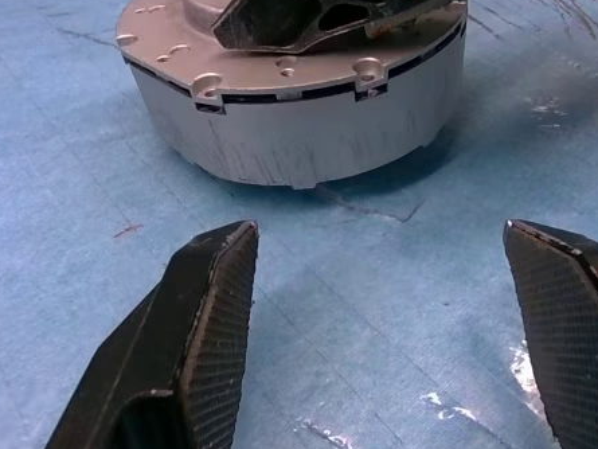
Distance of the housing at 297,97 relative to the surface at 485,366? The straight-line distance between the surface at 485,366 and the housing at 297,97 is 0.068 m.
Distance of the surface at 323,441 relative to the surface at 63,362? The straight-line distance between the surface at 63,362 and the surface at 323,441 is 0.057 m.
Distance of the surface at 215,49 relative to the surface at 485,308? The straight-line distance between the surface at 485,308 and the surface at 215,49 is 0.087 m.
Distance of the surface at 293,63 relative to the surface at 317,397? The straight-line distance between the surface at 317,397 and the surface at 293,63 is 0.071 m.
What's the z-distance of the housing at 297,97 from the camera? In this image, the depth of the housing at 297,97 is roughly 0.114 m.
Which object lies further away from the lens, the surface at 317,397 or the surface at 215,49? Comparing the surface at 215,49 and the surface at 317,397, the more distant object is the surface at 215,49.
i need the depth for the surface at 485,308 The distance between the lens and the surface at 485,308 is 0.116 m.
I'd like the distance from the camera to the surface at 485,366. From where the picture was taken, the surface at 485,366 is about 0.107 m away.
